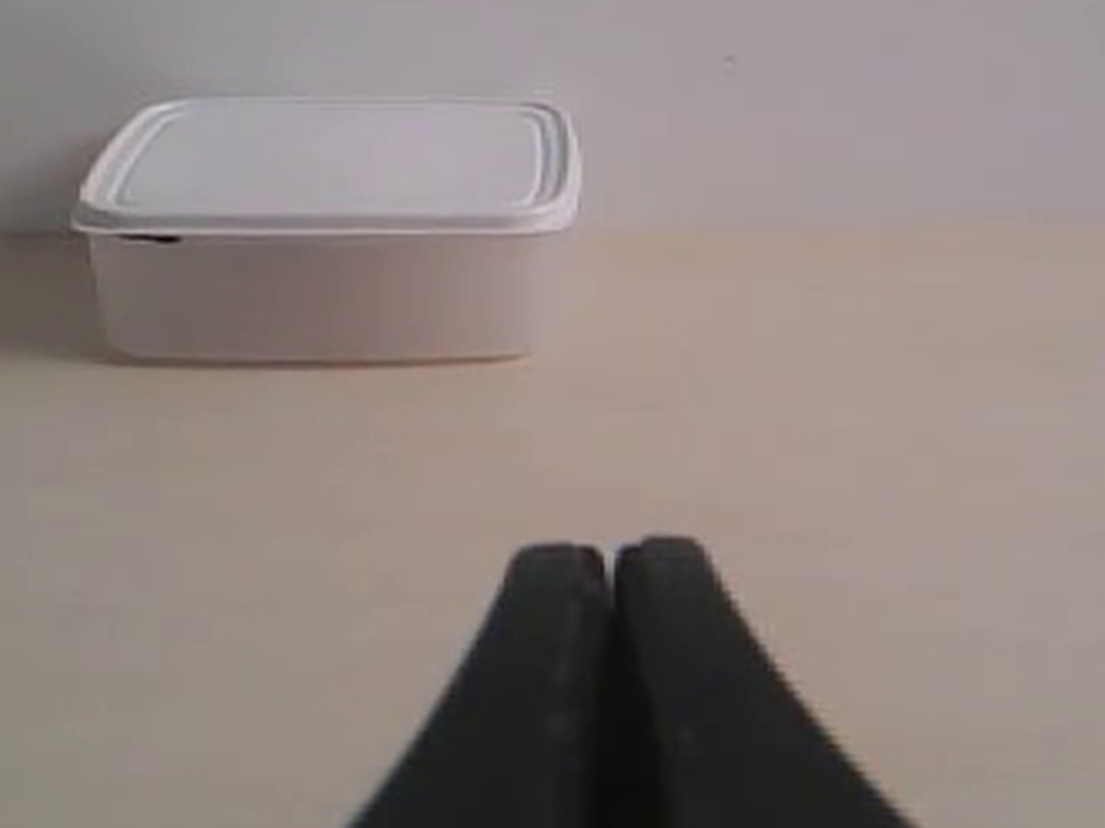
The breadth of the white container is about 6.8 in.
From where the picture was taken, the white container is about 23.3 in away.
